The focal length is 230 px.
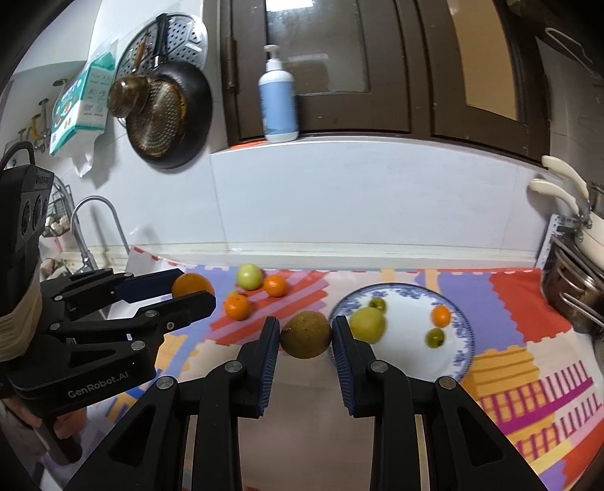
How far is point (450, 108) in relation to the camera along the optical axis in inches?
12.03

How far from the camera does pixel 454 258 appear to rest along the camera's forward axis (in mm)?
381

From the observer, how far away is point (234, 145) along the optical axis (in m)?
0.403

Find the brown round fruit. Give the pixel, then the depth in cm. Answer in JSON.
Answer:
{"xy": [305, 334], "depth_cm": 10.6}

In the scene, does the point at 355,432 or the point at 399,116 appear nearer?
the point at 355,432

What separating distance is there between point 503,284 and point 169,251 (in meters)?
0.747

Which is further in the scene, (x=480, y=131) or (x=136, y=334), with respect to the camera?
(x=480, y=131)

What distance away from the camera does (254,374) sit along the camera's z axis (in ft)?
0.245

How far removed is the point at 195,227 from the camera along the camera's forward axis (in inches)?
17.96

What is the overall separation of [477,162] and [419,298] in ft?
0.856

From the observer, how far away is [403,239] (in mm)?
397

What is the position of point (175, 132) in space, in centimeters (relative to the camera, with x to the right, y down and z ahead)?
(-22.4, -22.1, 31.1)

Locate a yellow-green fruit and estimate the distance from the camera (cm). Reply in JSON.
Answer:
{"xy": [366, 323], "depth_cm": 27.6}

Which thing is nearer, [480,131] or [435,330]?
[435,330]

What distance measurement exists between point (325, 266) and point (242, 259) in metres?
0.168

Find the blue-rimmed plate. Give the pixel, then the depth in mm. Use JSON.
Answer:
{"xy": [463, 325], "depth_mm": 277}

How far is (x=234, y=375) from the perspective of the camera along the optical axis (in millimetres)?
70

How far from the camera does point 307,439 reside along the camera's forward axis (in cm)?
18.7

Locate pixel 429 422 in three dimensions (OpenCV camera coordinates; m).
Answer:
(0.042, 0.055, 0.056)

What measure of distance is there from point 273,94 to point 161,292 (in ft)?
1.106
